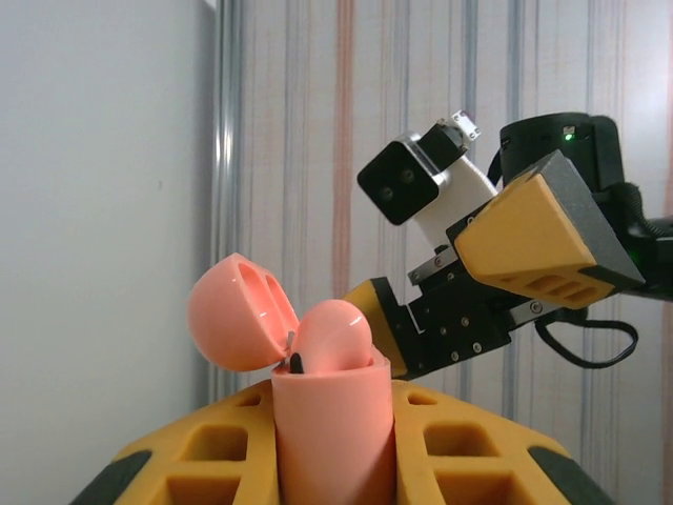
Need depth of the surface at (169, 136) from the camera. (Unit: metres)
The depth is 0.793m.
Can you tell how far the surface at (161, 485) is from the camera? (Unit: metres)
It's roughly 0.058m from the lens.
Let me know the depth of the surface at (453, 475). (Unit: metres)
It's roughly 0.059m from the lens.
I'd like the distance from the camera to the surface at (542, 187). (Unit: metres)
About 0.133m from the camera.
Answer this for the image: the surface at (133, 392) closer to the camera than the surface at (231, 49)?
Yep.
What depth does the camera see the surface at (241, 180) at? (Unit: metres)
Maybe 0.856m.
